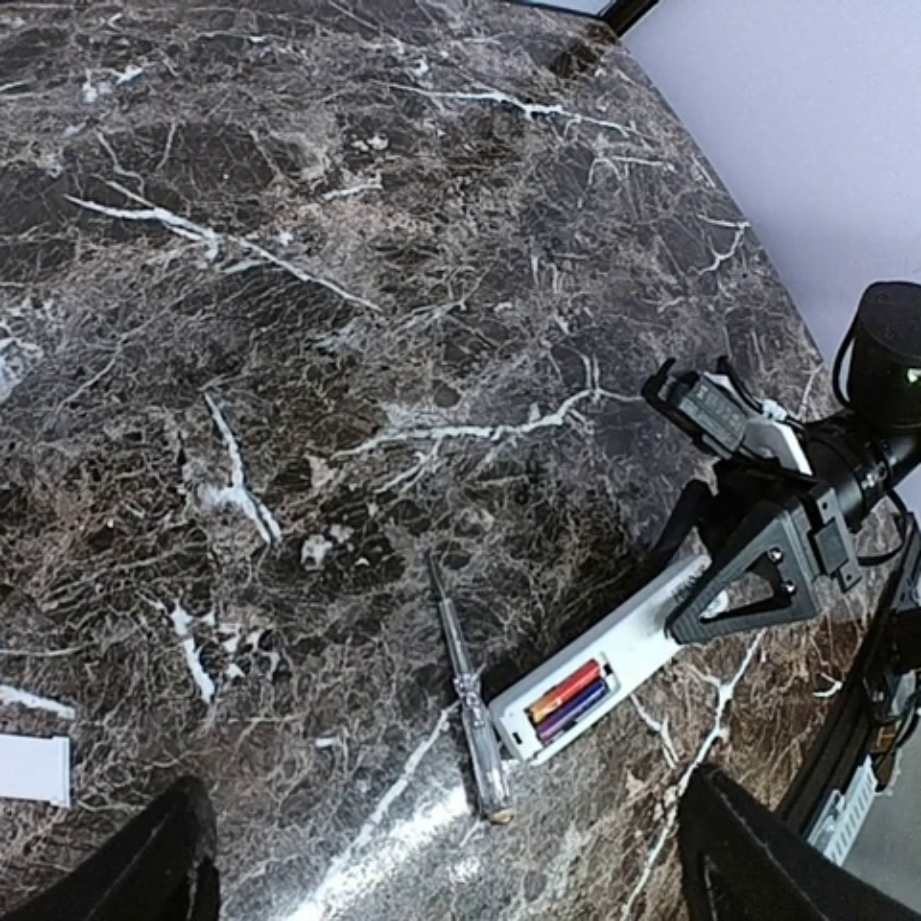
Prompt: whats the distance to the purple battery located at (597, 689) from the gripper fingers
In centimeters, please.
Response: 23.1 centimetres.

